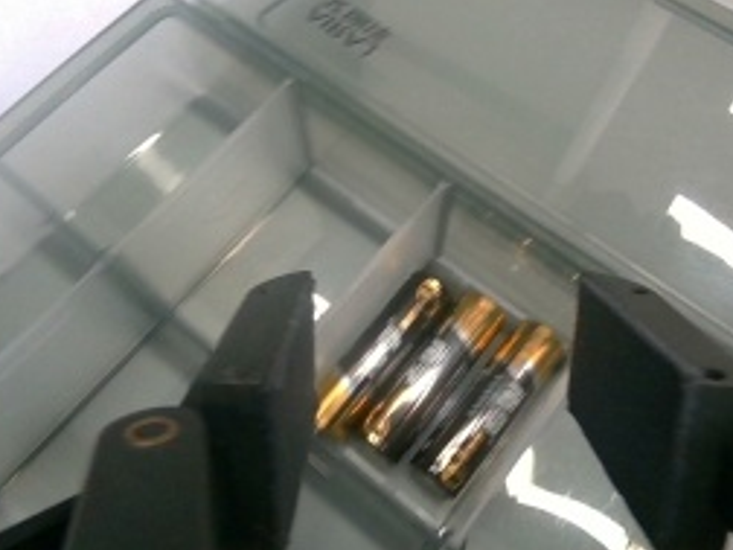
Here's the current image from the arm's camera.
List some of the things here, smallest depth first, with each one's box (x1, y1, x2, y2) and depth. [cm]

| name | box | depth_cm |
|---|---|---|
| black and gold battery | [364, 291, 506, 460] | 15.6 |
| black and gold battery | [413, 323, 564, 495] | 16.1 |
| black and gold battery | [314, 274, 451, 437] | 16.4 |

